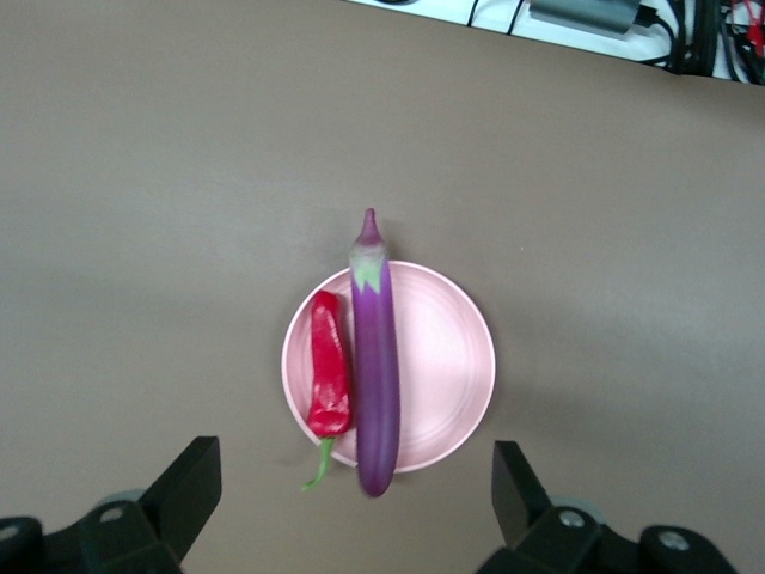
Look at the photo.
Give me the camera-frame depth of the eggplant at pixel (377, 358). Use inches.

15.4 inches

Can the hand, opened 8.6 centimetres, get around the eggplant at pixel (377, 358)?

yes

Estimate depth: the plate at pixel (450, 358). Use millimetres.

449 millimetres

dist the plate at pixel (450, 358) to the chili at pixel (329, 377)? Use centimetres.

11.7 centimetres

